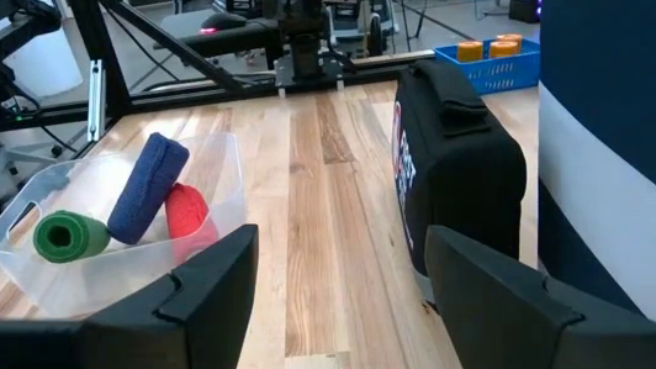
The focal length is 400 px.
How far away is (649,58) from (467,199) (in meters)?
0.111

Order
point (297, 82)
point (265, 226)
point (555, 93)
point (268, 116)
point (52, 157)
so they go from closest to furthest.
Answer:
point (555, 93) → point (265, 226) → point (268, 116) → point (297, 82) → point (52, 157)

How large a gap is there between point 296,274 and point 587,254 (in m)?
0.204

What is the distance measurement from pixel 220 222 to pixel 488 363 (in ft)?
0.969

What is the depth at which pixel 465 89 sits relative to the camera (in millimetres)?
258

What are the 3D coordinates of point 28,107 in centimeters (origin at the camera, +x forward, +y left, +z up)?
(76.5, 60.4, 15.4)

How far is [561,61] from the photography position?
0.206 metres

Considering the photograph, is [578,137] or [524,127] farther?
[524,127]

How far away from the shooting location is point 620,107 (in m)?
0.166

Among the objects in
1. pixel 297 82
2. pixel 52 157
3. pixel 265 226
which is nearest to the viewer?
pixel 265 226

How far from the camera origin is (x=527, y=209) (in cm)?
38.2

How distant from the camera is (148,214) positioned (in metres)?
0.366

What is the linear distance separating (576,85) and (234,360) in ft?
0.646

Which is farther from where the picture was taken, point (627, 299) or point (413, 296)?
point (413, 296)

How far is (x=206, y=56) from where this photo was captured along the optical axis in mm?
1056

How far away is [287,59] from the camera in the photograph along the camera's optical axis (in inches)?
33.84

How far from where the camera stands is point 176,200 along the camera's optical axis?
37.3cm

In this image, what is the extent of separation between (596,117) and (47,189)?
45.8 cm

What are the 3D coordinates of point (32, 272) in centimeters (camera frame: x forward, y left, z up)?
(28.6, 22.0, -6.5)

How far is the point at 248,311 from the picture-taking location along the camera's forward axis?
3.71 inches

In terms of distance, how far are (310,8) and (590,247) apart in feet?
1.402

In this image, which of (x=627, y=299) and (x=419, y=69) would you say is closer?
(x=627, y=299)

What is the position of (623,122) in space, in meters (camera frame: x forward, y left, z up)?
(0.166, -0.119, 0.025)
